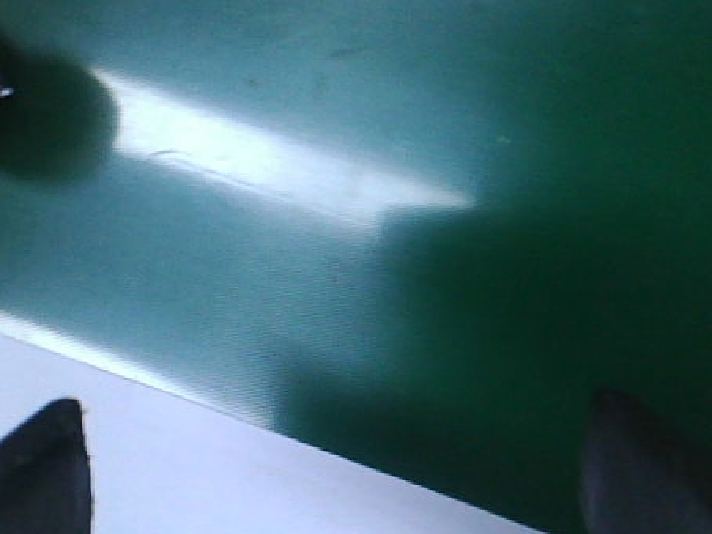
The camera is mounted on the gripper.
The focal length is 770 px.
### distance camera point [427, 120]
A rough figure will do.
~8 inches.

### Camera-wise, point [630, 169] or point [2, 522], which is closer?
Point [2, 522].

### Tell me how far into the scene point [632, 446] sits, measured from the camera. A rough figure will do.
~4 inches.

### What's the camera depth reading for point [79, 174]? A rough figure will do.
~9 inches.

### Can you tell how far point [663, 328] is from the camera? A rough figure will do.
~8 inches.

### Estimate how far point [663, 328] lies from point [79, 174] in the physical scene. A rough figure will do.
~6 inches.

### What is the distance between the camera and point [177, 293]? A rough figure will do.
~8 inches.

